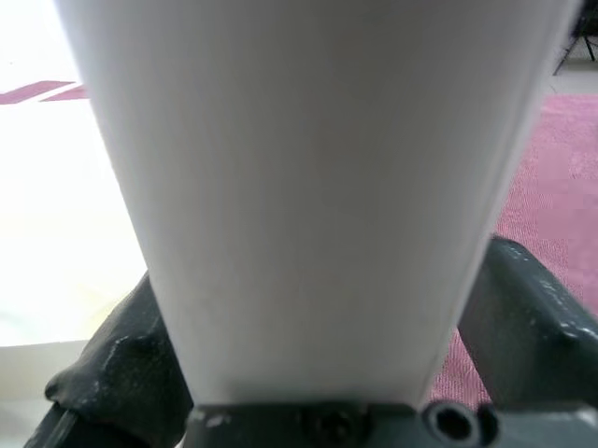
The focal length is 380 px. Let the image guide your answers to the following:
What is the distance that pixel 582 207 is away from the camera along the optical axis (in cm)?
26.0

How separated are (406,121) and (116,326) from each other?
56 mm

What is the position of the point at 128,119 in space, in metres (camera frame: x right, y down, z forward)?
(-0.021, -0.012, 0.045)

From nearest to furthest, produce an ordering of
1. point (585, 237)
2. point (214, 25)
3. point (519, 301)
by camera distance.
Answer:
1. point (214, 25)
2. point (519, 301)
3. point (585, 237)

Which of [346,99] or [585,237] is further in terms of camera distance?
[585,237]

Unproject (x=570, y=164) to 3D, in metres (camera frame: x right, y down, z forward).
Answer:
(0.225, -0.046, 0.309)

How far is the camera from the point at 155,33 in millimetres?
39

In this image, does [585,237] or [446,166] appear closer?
[446,166]

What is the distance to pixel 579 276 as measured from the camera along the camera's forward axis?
0.21 metres

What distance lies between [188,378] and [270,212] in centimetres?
3.7

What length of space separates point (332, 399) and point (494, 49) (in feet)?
0.18

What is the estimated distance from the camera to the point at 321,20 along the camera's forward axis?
0.122ft

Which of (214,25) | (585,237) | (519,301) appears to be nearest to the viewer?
(214,25)

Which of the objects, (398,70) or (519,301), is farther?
(519,301)

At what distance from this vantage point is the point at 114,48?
4.1cm

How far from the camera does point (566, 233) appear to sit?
23.9 cm

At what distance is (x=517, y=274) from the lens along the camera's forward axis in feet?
0.21

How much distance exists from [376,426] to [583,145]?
386 mm

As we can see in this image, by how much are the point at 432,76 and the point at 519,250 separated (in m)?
0.05

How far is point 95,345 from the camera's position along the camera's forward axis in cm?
6.1

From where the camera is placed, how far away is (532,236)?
0.24 metres

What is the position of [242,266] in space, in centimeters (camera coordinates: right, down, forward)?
(-0.8, 0.6, 5.2)
